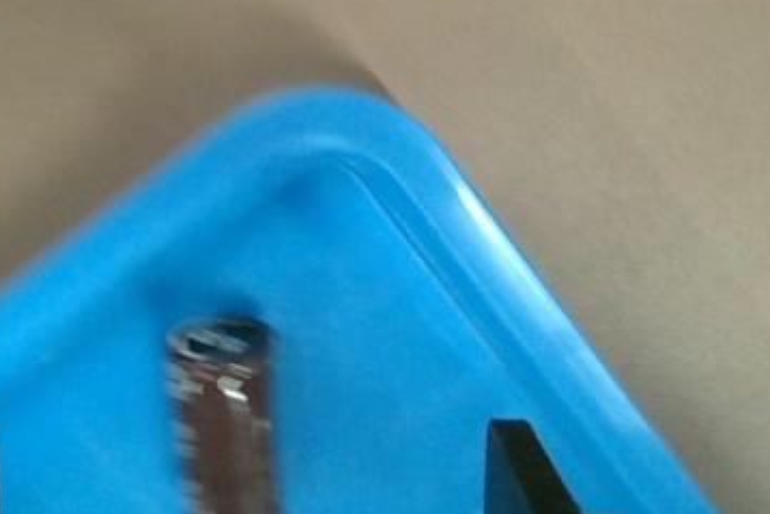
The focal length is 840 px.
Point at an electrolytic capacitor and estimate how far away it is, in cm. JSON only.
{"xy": [222, 437], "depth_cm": 20.8}
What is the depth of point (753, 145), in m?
0.224
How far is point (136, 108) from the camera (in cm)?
22.7
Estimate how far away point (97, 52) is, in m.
0.224
